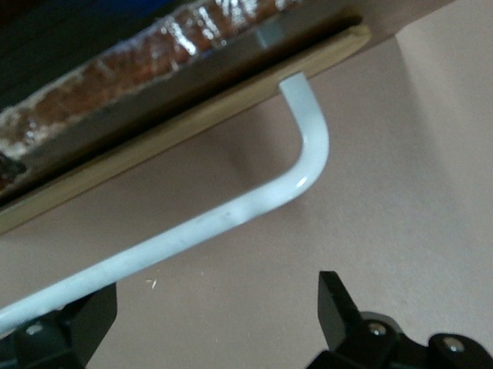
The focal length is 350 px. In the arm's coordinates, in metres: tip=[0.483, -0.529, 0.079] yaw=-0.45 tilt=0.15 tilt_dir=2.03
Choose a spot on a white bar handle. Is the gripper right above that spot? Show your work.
White bar handle: at (272, 195)
Spot straight below the gripper: (239, 244)
Offset right in the image ≈ 0.028 m
Offset up in the image ≈ 0.054 m
Image right, in the arm's axes = (cos(yaw), sin(yaw)) = (cos(-0.45), sin(-0.45)) = (0.900, -0.435)
Image up, in the arm's axes = (-sin(yaw), cos(yaw)) = (0.435, 0.900)
Move = offset right × image right + offset up × image up = 0.028 × (0.900, -0.435) + 0.054 × (0.435, 0.900) = (0.049, 0.036) m
Goal = tip + move = (0.483, -0.529) + (0.049, 0.036) = (0.532, -0.493) m
Distance to move = √(0.049² + 0.036²) = 0.061 m
Lined up (within 0.02 m)? 0.061 ≥ 0.02, so no
